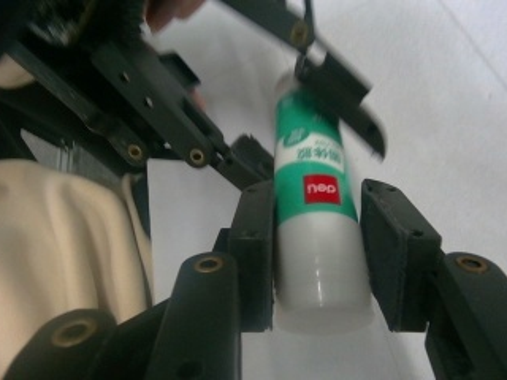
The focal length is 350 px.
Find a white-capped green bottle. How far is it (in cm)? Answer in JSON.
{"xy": [322, 269], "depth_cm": 7.6}
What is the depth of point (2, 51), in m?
0.099
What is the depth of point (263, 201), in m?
0.085
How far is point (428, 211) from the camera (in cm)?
15.0
